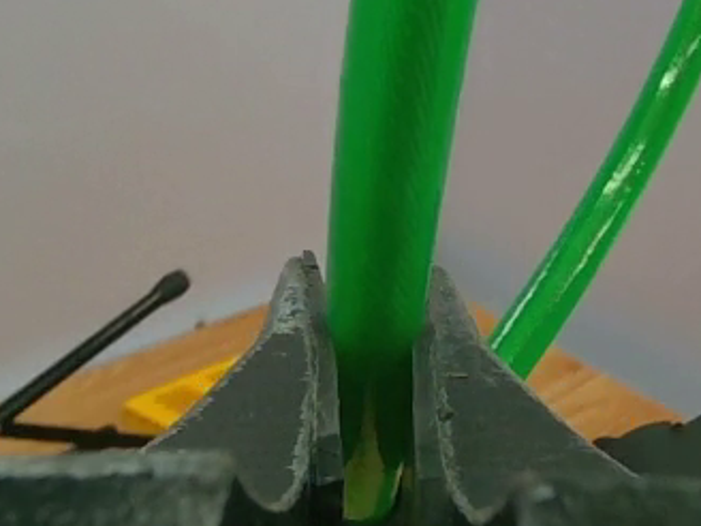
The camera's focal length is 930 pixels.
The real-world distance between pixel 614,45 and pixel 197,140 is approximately forty-two centimetres.
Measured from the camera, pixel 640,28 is eighty-seven centimetres away.
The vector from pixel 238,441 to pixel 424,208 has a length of three centimetres.
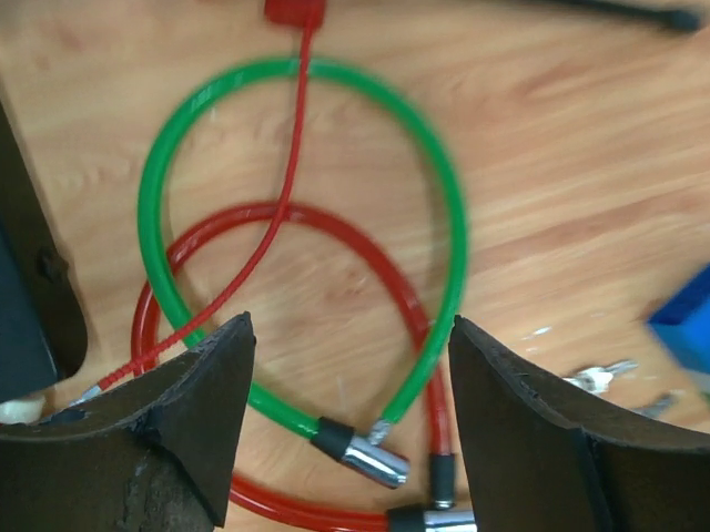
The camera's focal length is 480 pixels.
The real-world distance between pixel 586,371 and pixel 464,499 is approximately eleven centimetres.
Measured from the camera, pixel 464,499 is twenty-nine centimetres away.
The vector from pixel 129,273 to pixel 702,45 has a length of forty centimetres.
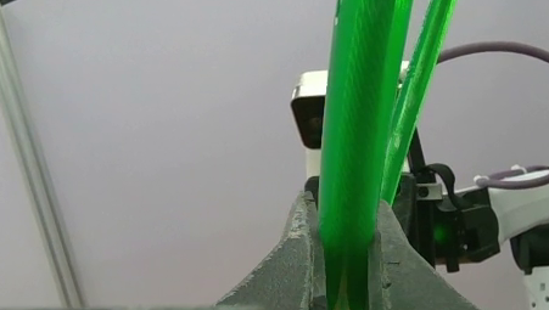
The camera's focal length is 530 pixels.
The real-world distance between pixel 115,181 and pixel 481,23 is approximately sixty-eight centimetres.
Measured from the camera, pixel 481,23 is seventy-five centimetres away.
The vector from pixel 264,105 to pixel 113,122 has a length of twenty-eight centimetres.
